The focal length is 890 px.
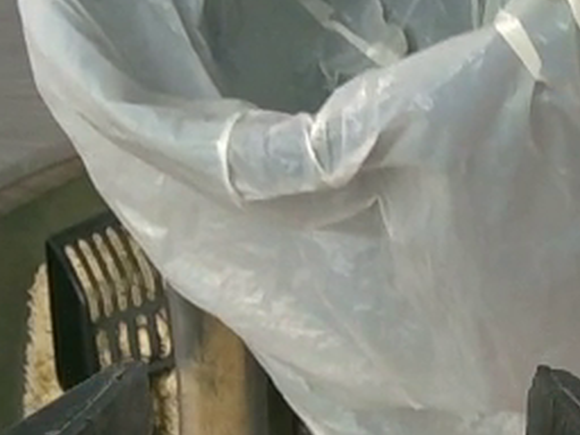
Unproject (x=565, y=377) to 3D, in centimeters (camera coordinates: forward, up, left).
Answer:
(13.4, -2.5, -4.3)

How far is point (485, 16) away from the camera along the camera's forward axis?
0.381 metres

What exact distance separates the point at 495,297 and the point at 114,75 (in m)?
0.133

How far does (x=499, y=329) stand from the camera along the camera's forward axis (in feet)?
0.901

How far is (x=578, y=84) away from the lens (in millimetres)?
202

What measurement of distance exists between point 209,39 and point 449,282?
0.164 meters

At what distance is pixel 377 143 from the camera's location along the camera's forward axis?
8.45 inches

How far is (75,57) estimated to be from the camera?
28.2 cm

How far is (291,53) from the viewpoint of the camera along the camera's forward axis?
0.418m

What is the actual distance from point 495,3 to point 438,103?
18.9cm

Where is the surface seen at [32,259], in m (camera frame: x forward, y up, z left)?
(0.596, -0.028, 0.168)

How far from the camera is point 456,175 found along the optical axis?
21.8cm

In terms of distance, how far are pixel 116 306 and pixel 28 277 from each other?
0.078m

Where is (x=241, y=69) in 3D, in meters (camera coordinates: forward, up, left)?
(0.389, 0.063, 0.020)

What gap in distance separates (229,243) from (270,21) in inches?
4.21

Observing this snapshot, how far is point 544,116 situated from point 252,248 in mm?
176

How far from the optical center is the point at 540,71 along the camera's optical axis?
200 millimetres

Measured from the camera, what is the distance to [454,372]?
32.3 cm
